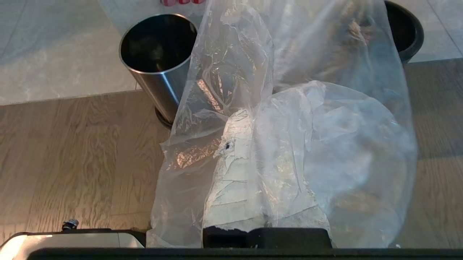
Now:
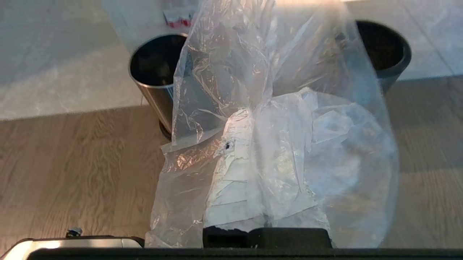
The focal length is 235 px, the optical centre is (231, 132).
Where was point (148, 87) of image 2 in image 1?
[141, 73]
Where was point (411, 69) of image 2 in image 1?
[421, 52]
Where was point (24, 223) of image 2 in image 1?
[21, 212]
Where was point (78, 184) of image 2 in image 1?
[74, 172]
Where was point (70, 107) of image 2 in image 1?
[62, 92]
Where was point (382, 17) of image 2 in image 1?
out of view
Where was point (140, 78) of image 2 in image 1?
[132, 61]
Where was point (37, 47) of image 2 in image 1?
[22, 27]
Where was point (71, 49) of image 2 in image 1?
[59, 29]
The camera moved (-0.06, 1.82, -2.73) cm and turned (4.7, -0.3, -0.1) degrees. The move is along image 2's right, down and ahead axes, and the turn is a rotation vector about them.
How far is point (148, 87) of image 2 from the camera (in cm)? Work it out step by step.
In image 1: (141, 73)
Lens distortion: small
Corrected for the turn = (141, 73) rotated by (-4.7, 0.3, 0.1) degrees = (144, 93)
Parallax in y = 93 - 87 = 6 px, too small to triangulate
Depth ≈ 55.8 cm
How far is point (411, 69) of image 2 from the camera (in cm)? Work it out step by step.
In image 1: (421, 52)
Lens distortion: small
Corrected for the turn = (421, 52) rotated by (-4.7, 0.3, 0.1) degrees = (419, 73)
Parallax in x = 419 - 411 = 8 px, too small to triangulate
Depth ≈ 94.0 cm
